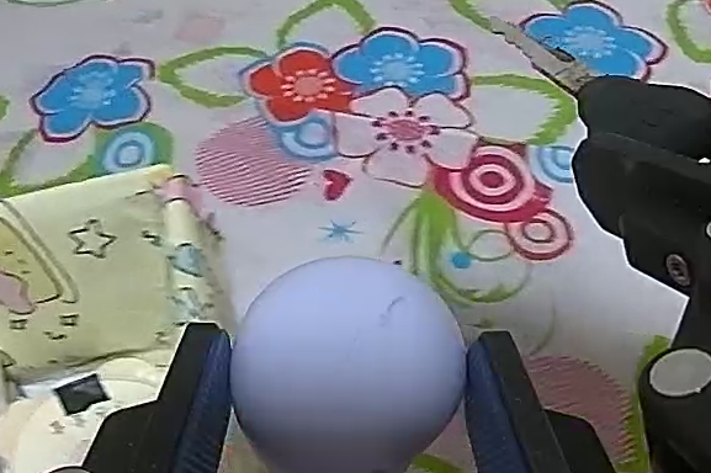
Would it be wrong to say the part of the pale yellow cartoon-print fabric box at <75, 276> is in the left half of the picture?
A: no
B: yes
A
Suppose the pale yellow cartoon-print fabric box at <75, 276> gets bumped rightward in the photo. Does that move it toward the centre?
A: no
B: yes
B
